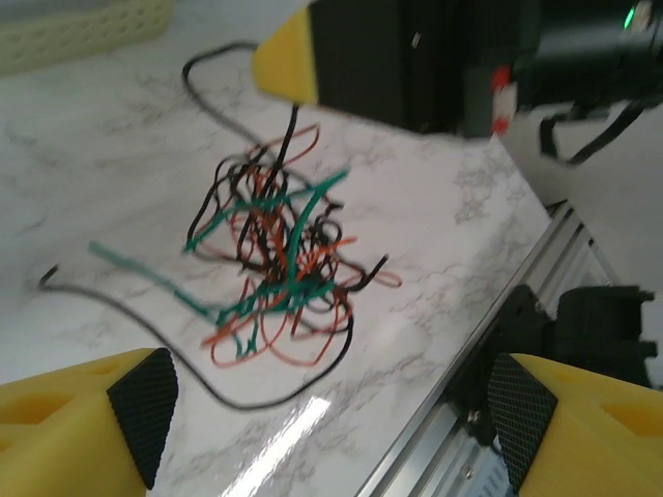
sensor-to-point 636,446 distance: 2.3 inches
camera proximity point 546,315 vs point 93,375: point 93,375
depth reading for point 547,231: 22.5 inches
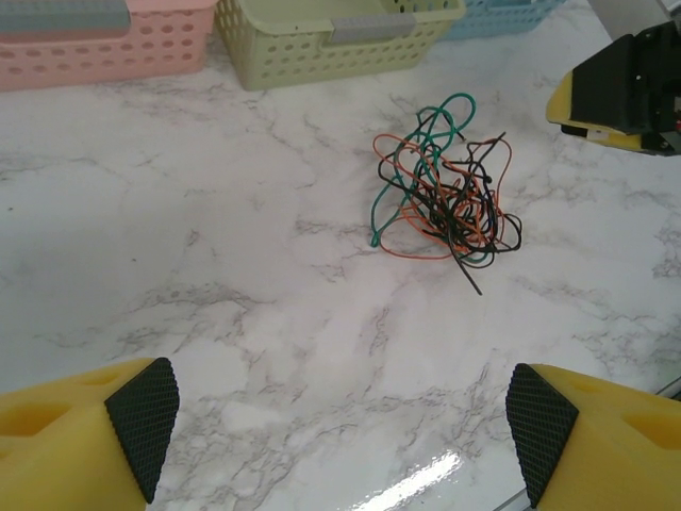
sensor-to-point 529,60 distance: 20.4 inches
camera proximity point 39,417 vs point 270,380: point 39,417
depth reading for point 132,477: 3.1 inches
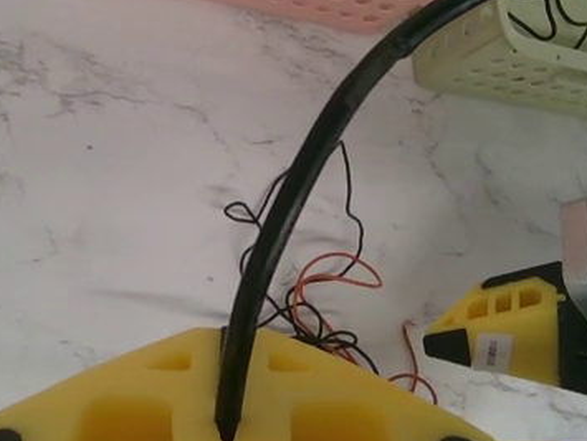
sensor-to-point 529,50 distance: 12.8 inches
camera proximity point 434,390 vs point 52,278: point 52,278
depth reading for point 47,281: 11.0 inches
